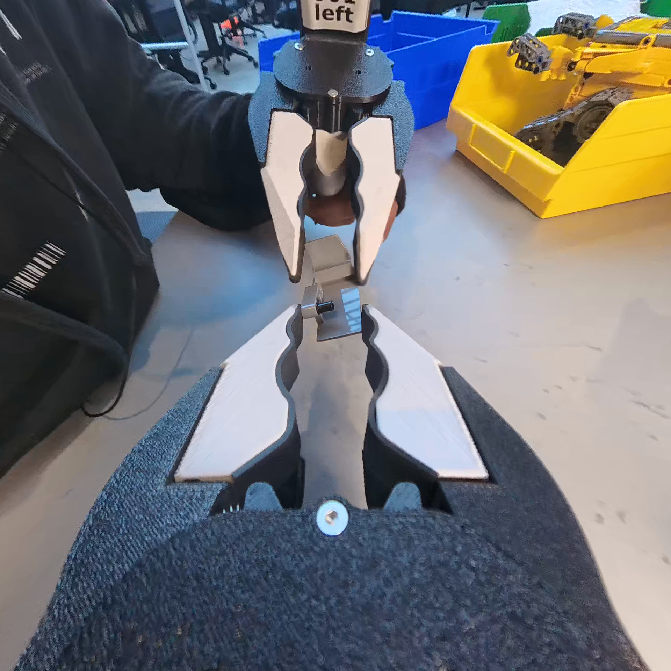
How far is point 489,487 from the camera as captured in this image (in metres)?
0.06

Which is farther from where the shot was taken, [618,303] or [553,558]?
[618,303]

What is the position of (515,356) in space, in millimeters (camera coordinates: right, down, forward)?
(131, 15, 205)

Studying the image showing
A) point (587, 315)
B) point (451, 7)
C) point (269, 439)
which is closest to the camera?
point (269, 439)

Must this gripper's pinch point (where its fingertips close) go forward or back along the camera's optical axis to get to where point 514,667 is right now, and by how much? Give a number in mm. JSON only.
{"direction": "back", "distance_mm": 116}

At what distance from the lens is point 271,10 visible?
355.2 cm

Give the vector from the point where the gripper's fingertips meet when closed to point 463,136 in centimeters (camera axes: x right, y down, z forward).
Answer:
(16.2, -23.7, 20.4)

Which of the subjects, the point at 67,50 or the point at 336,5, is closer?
the point at 336,5

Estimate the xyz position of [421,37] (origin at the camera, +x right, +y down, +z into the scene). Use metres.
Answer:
(0.147, -0.506, 0.478)

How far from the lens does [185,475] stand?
6.2 centimetres

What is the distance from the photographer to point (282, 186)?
151 mm

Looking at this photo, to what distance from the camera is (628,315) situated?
22.0cm

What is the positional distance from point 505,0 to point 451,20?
3.96 metres

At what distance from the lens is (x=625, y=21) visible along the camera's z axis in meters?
0.27

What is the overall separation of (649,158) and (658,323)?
0.17 metres

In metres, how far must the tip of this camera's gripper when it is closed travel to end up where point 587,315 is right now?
0.21

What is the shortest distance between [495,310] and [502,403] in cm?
8.3

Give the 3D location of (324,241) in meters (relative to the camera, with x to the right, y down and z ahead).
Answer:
(-0.006, -0.051, 0.151)

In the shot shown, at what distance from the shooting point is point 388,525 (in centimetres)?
5.1

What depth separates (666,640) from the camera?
0.394ft

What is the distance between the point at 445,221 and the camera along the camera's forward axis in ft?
1.00

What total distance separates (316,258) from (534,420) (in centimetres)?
16.8

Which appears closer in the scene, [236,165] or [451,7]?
[236,165]

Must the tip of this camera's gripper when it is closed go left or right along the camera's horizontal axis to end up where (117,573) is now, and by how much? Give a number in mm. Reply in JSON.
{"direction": "left", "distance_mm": 37}

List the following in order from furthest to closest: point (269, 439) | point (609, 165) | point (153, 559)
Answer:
point (609, 165)
point (269, 439)
point (153, 559)

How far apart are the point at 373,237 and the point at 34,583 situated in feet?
0.81

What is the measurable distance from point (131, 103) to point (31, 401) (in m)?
0.28
